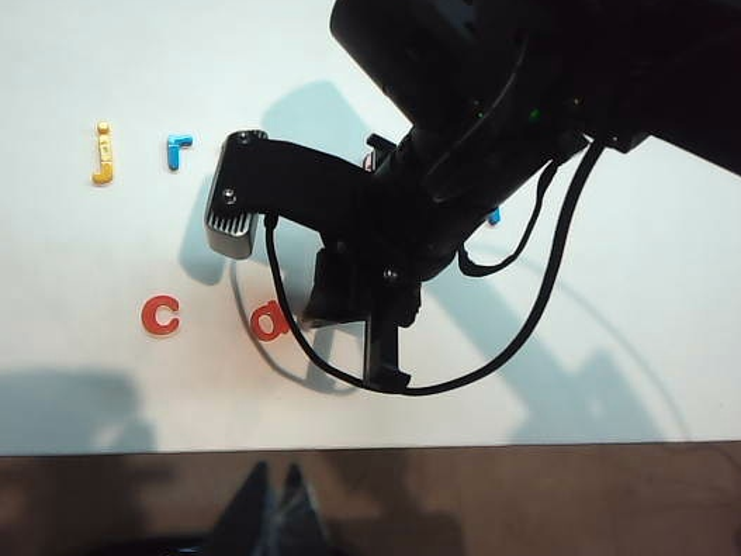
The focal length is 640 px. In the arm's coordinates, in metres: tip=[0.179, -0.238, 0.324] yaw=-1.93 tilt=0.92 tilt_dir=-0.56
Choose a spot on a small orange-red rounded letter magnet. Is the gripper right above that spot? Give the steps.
Small orange-red rounded letter magnet: pixel (152, 325)
Going straight down, the gripper lands at: (161, 488)
Offset right in the picture ~ -0.028 m
Offset up in the picture ~ 0.092 m
Picture right, in the arm's axes = (cos(yaw), sin(yaw)) = (cos(-1.93), sin(-1.93)) = (-0.352, -0.936)
Picture up, in the arm's axes = (-sin(yaw), cos(yaw)) = (0.936, -0.352)
Move = offset right * picture right + offset up * picture up = -0.028 * (-0.352, -0.936) + 0.092 * (0.936, -0.352) = (0.096, -0.006) m
New position = tip + move = (0.179, -0.238) + (0.096, -0.006) = (0.275, -0.244) m
Distance to move = sqrt(0.096**2 + (-0.006)**2) = 0.096 m
Lined up (within 0.02 m)? 0.096 >= 0.02, so no
